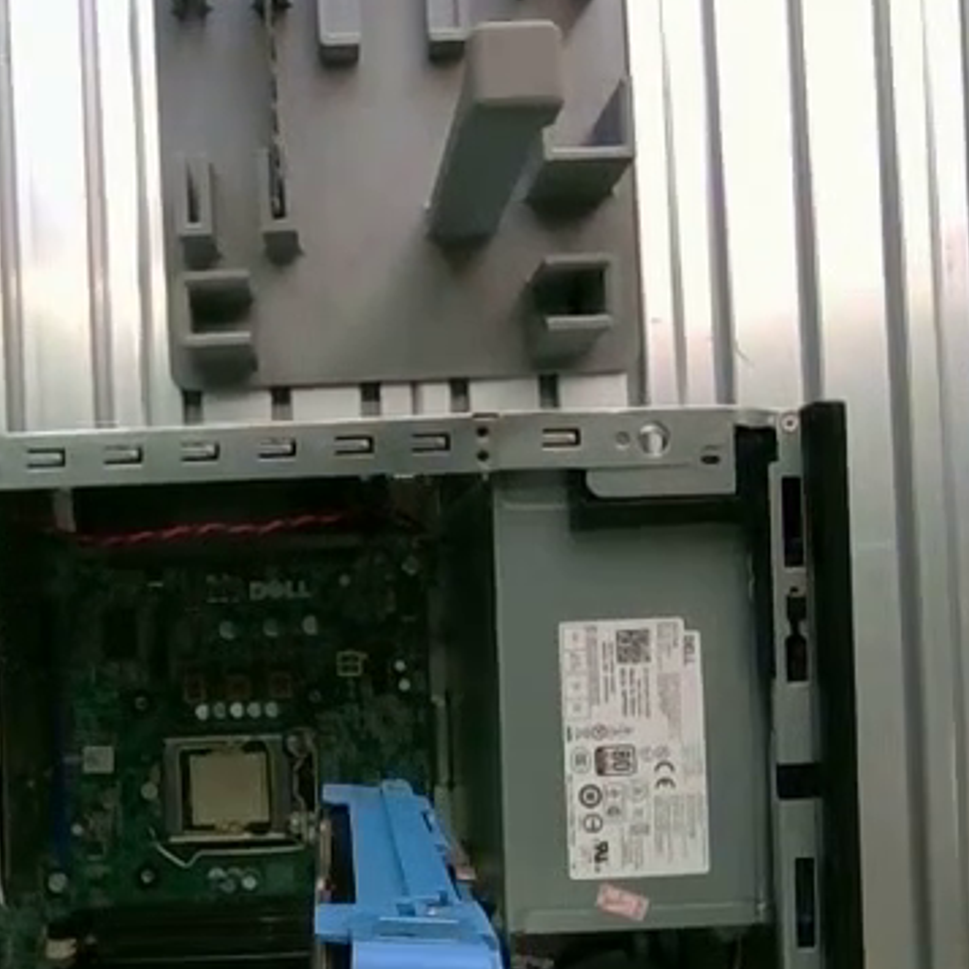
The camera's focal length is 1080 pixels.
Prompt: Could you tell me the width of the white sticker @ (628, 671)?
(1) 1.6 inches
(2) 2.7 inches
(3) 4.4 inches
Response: (1) 1.6 inches

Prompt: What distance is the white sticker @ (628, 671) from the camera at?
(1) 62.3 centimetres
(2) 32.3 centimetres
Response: (2) 32.3 centimetres

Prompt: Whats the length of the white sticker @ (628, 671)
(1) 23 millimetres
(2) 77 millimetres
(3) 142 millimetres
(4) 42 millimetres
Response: (2) 77 millimetres

